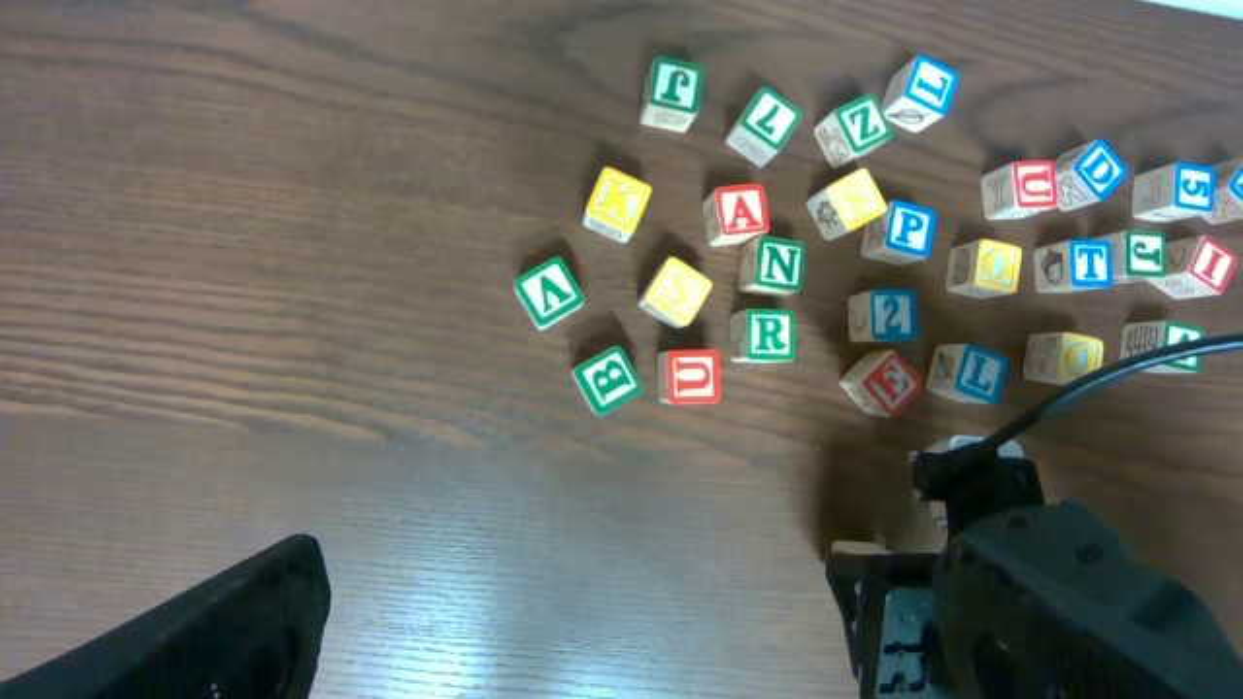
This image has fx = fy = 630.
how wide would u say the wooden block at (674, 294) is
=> 1.2 inches
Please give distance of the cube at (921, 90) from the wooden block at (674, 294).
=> 8.0 inches
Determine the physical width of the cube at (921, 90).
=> 1.6 inches
